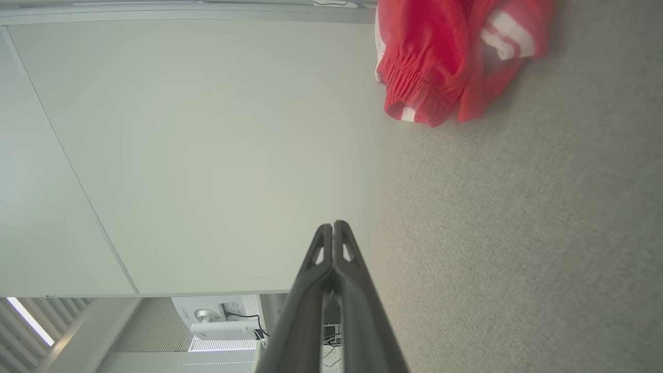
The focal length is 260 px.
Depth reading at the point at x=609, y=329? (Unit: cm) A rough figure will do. 11
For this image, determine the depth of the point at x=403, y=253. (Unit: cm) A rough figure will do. 33
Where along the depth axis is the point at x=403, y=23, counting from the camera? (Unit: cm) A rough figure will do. 16
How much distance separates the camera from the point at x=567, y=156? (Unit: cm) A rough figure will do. 13
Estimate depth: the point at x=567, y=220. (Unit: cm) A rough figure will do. 13
